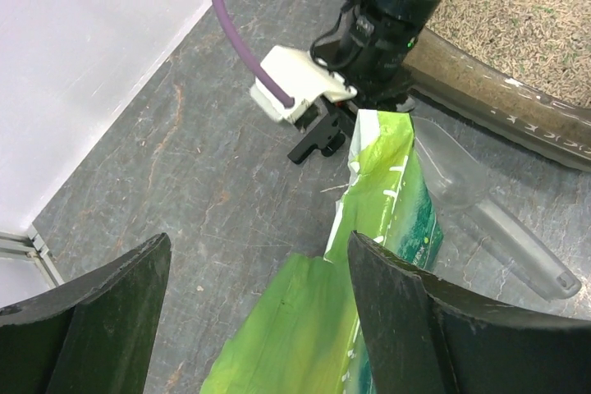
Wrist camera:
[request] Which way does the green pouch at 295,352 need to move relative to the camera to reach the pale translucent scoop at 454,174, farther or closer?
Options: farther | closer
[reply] farther
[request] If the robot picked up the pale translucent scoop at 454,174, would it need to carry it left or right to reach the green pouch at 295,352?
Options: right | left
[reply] left
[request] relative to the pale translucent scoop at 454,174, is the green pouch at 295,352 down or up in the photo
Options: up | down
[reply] down
